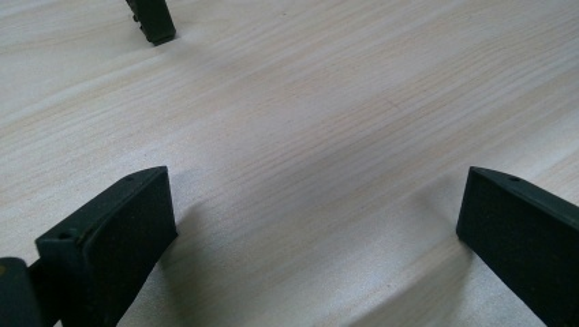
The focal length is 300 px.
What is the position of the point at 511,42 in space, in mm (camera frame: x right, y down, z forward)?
(103, -56, 136)

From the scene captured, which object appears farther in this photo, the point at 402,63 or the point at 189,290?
the point at 402,63

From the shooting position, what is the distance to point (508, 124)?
0.117 meters

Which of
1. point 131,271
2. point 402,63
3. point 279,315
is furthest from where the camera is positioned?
point 402,63

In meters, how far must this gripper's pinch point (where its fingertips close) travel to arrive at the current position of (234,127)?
0.038

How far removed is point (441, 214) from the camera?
10.1 cm

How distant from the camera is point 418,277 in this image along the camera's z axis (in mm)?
92

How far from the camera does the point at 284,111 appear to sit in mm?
119

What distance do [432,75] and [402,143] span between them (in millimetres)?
39

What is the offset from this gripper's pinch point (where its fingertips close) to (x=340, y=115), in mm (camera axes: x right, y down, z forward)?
(11, -27, 5)

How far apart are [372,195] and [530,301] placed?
0.165ft

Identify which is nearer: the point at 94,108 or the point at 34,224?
the point at 34,224

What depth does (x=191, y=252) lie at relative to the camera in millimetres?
96

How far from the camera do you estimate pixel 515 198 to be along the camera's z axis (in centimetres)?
6.5

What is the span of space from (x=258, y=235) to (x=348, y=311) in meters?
0.036

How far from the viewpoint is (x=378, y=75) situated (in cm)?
12.8

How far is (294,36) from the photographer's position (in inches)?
5.41

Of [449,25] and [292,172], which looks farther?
[449,25]

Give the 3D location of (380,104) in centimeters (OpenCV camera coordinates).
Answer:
(3.7, -2.4, 12.1)

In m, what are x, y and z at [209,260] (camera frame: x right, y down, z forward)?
(-0.026, 0.031, 0.095)

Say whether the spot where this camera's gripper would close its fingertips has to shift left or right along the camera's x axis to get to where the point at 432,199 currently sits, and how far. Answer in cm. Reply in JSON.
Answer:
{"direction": "right", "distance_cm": 4.0}

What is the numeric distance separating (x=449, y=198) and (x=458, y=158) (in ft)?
0.055

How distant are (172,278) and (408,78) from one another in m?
0.119

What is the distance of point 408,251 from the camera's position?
0.096m

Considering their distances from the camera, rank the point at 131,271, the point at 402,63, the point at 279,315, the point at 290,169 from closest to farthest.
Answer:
1. the point at 131,271
2. the point at 279,315
3. the point at 290,169
4. the point at 402,63

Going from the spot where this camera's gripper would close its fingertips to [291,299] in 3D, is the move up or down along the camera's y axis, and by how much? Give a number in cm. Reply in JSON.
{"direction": "down", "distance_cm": 3.4}
